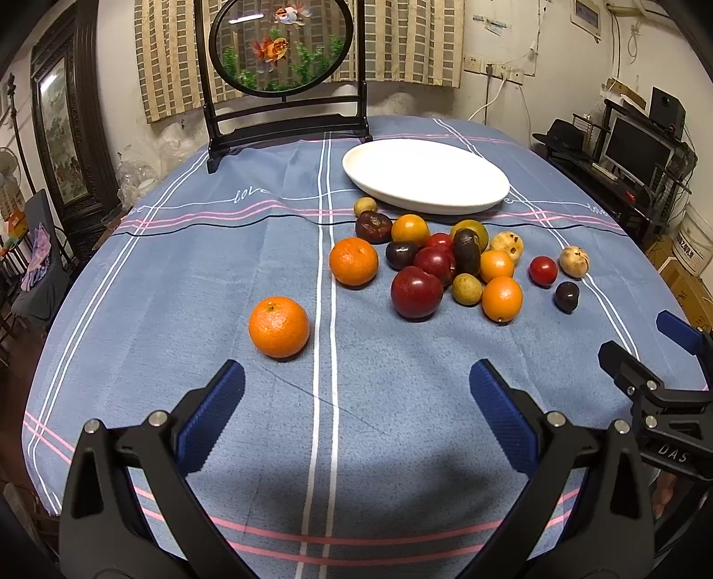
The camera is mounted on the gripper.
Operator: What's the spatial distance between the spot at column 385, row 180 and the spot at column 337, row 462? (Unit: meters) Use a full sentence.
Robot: The vector from the spot at column 385, row 180 to the spot at column 337, row 462 has a length of 0.365 m.
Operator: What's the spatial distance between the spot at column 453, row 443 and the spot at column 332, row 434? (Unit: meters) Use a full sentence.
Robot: The vector from the spot at column 453, row 443 to the spot at column 332, row 434 has a length of 0.079 m.
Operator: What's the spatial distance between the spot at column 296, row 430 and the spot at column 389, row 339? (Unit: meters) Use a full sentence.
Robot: The vector from the spot at column 296, row 430 to the spot at column 389, row 339 has a length of 0.097 m.
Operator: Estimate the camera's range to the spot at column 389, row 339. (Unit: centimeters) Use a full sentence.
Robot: The spot at column 389, row 339 is at a depth of 20.6 cm.
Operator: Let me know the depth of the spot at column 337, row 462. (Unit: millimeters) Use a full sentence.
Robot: Seen from the camera, the spot at column 337, row 462 lies at a depth of 141 mm.
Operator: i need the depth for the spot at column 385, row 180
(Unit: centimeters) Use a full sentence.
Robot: The spot at column 385, row 180 sits 38.8 cm from the camera.
